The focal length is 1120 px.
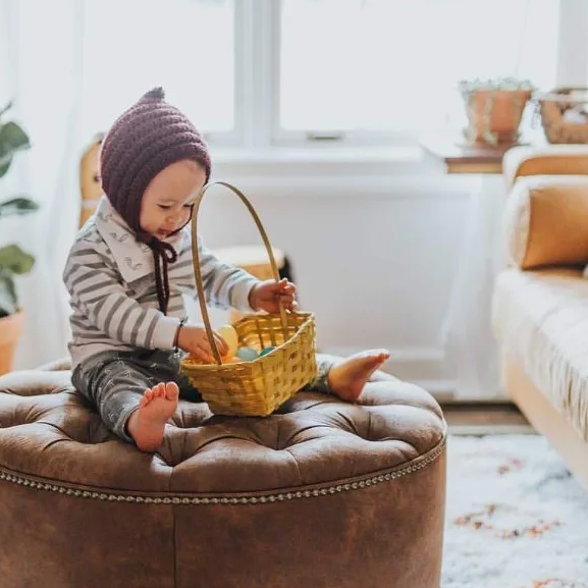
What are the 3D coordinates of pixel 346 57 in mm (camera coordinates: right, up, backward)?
(160, 714, -3423)

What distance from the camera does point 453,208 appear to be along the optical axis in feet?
11.1

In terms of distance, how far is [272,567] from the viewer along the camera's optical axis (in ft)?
5.25

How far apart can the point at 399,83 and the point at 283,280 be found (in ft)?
5.18

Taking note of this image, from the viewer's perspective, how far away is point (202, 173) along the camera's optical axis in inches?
76.3

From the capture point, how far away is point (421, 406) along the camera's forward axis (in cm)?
194

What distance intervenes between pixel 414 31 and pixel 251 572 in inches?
86.8

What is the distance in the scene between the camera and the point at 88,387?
6.31 feet

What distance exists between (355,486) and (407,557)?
0.55ft

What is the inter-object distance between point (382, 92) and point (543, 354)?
4.26ft

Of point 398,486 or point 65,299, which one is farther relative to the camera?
point 65,299

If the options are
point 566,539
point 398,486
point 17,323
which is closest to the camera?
point 398,486

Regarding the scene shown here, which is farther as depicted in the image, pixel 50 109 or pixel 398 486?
pixel 50 109

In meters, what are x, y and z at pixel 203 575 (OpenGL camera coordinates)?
(-0.13, -0.40, -1.59)

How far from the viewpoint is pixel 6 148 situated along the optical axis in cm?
287

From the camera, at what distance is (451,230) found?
3391mm

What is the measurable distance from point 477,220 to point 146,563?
191 centimetres

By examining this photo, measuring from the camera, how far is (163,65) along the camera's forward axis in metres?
3.36

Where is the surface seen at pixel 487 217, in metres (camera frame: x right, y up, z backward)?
(0.56, 0.22, -3.25)

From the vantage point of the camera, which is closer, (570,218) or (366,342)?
(570,218)

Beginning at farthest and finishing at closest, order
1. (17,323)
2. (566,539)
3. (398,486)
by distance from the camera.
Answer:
(17,323)
(566,539)
(398,486)

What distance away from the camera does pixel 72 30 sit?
3138 mm

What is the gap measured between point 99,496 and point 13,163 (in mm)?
1788
